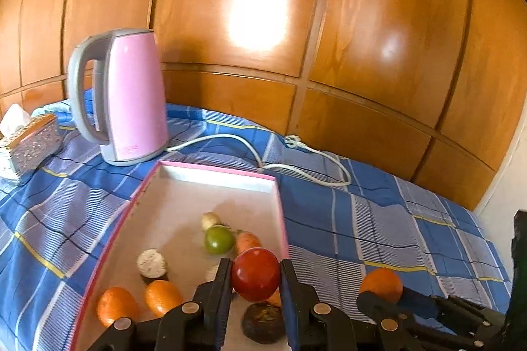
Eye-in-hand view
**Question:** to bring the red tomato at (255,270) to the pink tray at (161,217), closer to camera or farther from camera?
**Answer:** Farther.

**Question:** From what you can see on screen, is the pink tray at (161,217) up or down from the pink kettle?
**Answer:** Down.

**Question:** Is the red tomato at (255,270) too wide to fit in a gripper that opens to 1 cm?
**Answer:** Yes.

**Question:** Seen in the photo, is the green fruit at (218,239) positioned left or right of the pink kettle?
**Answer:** Right.

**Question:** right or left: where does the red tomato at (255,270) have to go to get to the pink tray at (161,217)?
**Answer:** Left.

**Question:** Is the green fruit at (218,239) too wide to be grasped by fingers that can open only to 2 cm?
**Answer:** Yes.

